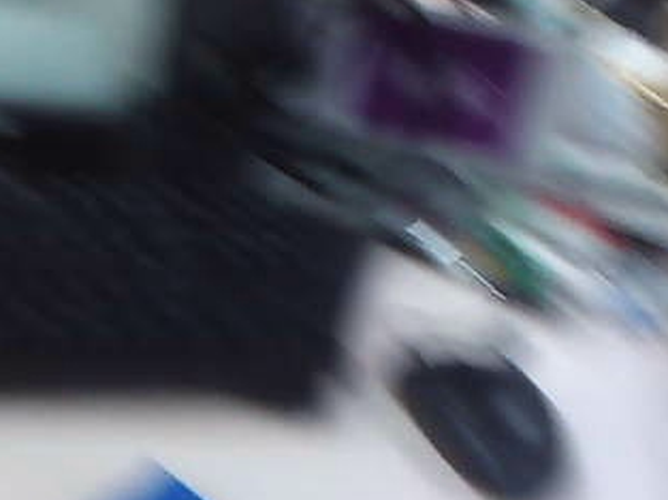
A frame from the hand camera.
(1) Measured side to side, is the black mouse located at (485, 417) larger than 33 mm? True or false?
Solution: true
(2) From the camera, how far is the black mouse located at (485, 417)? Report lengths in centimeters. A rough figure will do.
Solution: Depth: 46 cm.
